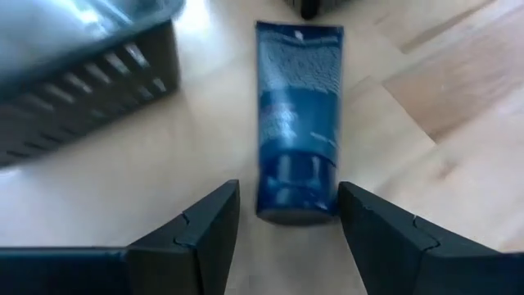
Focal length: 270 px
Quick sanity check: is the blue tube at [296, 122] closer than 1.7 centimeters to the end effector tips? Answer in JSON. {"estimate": false}
